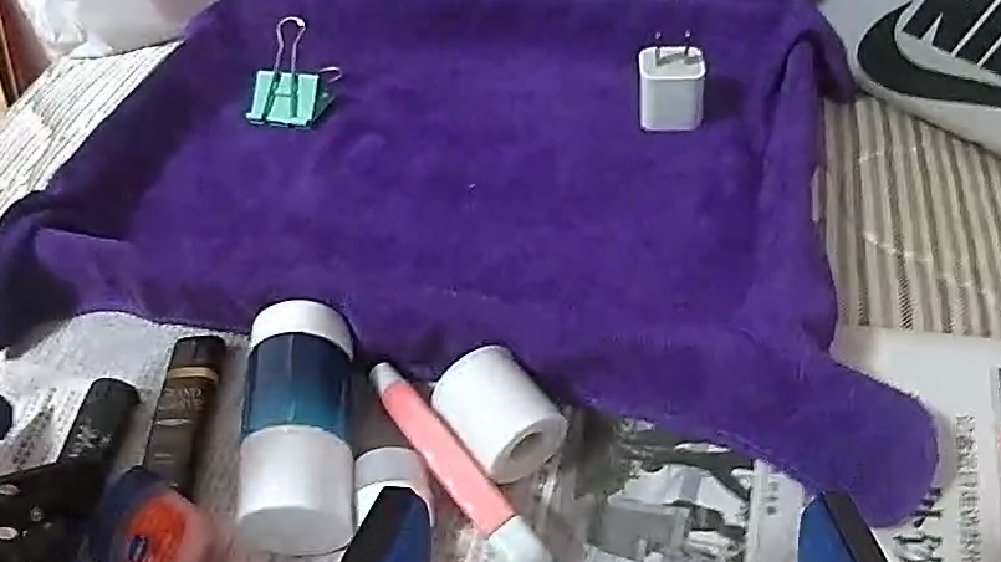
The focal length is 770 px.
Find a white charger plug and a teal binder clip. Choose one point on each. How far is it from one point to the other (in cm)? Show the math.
White charger plug: at (673, 83), depth ≈ 31.4 cm
Teal binder clip: at (289, 97), depth ≈ 34.4 cm
Offset in the image plane ≈ 18.6 cm
Depth offset = 34.4 − 31.4 = 3.0 cm
Total distance = √(offset in the image plane² + depth offset²) = √(18.6² + 3.0²) = 18.8 cm
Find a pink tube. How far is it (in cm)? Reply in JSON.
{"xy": [450, 464], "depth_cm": 21.6}
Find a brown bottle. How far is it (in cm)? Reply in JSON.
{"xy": [182, 414], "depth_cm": 23.6}
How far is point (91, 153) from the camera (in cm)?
30.2
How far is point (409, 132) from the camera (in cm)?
33.9
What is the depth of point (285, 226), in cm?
30.1
